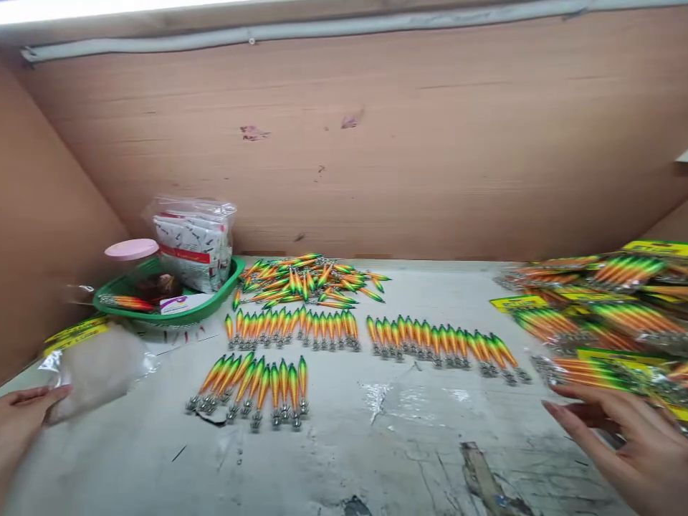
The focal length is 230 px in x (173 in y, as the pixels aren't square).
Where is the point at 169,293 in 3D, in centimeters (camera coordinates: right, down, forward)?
(-40.7, 11.0, 45.5)

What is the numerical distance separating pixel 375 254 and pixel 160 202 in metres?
0.543

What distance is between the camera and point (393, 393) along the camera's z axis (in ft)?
1.175

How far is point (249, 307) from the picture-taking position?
1.563 ft

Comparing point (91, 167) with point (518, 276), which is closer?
point (91, 167)

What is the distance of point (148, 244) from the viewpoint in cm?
38.2

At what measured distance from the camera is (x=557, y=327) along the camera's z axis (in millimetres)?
503

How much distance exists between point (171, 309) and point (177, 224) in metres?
0.241

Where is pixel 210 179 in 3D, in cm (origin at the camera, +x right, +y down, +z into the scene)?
(-27.6, -21.7, 42.1)

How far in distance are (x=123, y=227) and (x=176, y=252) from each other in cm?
24.8

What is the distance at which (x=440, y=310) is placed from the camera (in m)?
0.541

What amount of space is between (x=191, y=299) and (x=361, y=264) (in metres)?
0.439

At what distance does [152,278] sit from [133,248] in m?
0.123

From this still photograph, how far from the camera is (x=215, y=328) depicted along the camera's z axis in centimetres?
41.8

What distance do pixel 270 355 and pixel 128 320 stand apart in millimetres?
338

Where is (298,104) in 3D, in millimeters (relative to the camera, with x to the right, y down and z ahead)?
(-74, -326, 354)

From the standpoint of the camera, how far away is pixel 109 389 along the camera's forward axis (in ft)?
0.950

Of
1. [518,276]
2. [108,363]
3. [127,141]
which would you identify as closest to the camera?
[108,363]

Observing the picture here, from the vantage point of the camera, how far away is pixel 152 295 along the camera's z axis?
0.450 meters

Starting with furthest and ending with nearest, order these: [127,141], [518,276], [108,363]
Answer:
[518,276] > [127,141] > [108,363]

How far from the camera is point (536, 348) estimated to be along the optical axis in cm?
47.0
